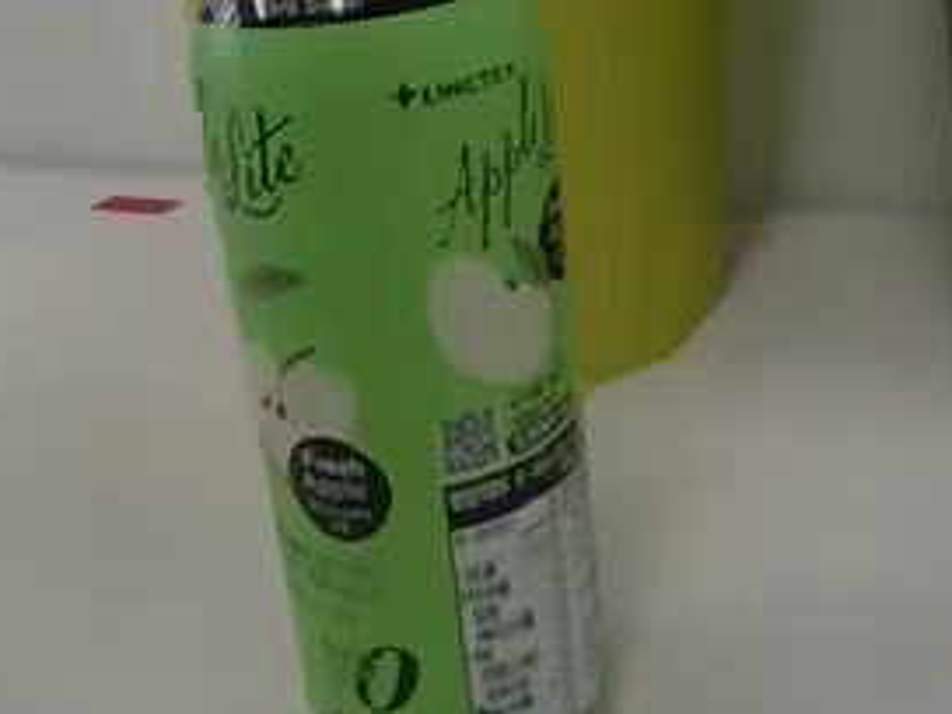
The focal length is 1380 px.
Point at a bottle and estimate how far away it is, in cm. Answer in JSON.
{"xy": [379, 159], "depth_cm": 21.6}
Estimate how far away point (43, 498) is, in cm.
40.7
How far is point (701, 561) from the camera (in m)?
0.343
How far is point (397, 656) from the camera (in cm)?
25.5
